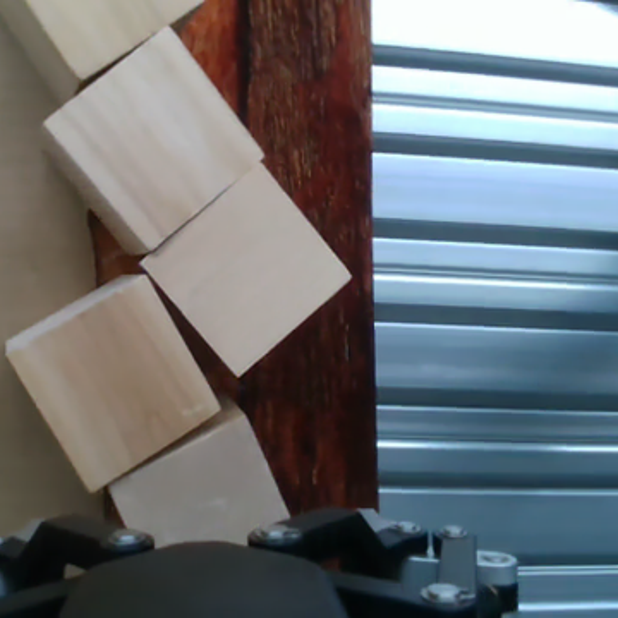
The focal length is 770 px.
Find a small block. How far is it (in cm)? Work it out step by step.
Location: (109, 371)
Edge pixels: (44, 420), (181, 340)
Apparent size = √((181 − 44)² + (420 − 340)²) = 159 px
Actual size ≈ 5.8 cm
Depth = focal length × actual size ÷ apparent size = 770 × 5.8 ÷ 159 = 28.1 cm
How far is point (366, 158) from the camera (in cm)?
36.2
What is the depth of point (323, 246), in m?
0.300
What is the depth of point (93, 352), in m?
0.285
